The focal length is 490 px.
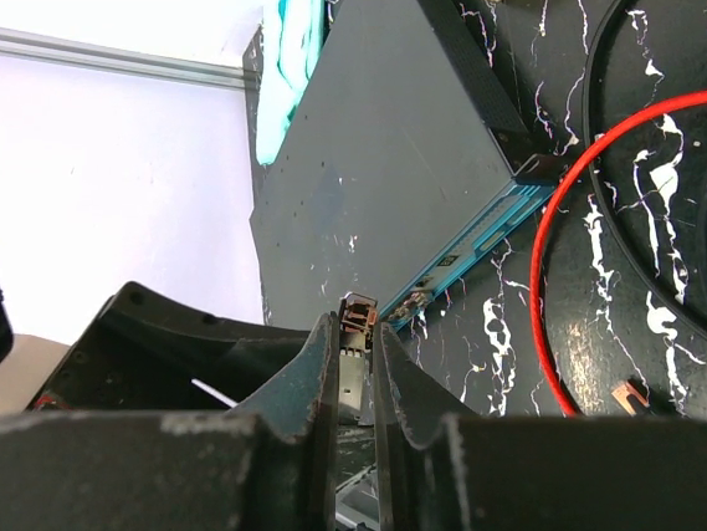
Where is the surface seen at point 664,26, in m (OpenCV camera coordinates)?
(0.169, -0.130, 0.259)

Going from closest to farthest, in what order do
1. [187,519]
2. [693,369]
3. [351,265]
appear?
1. [187,519]
2. [693,369]
3. [351,265]

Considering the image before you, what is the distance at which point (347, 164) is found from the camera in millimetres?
480

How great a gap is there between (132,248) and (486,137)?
675mm

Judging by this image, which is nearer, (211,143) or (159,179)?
(159,179)

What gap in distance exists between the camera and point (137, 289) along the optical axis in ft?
0.70

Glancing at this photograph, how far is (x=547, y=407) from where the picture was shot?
0.33 meters

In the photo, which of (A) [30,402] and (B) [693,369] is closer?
(A) [30,402]

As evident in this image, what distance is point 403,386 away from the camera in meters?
0.09

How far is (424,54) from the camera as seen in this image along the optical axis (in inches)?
14.51

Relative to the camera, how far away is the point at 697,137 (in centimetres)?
24.6

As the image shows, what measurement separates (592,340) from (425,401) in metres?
0.26

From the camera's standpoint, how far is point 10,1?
69.7cm

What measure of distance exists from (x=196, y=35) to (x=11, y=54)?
279 millimetres

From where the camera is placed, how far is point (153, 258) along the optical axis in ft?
2.71

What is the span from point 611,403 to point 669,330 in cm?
6.0

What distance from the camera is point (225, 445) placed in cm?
3.5

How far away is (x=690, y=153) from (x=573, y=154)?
72 mm

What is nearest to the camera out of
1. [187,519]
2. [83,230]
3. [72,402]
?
[187,519]

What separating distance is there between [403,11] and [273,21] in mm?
378

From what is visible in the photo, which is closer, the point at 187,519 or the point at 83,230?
the point at 187,519

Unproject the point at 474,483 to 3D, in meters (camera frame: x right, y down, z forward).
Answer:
(0.009, 0.017, 0.037)

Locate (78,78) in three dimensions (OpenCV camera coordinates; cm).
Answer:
(-45.3, -30.7, 80.8)
